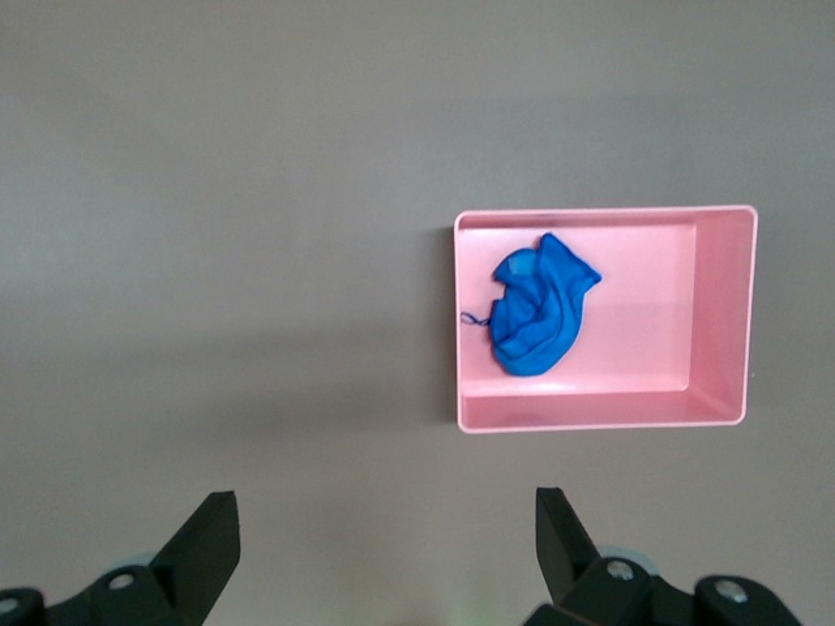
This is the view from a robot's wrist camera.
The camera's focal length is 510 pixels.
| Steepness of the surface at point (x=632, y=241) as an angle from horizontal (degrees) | 1 |
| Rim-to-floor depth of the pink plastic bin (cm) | 9 |
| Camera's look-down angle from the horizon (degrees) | 82 |
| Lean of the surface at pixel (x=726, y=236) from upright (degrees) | 5 |
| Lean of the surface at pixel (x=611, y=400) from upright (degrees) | 9 |
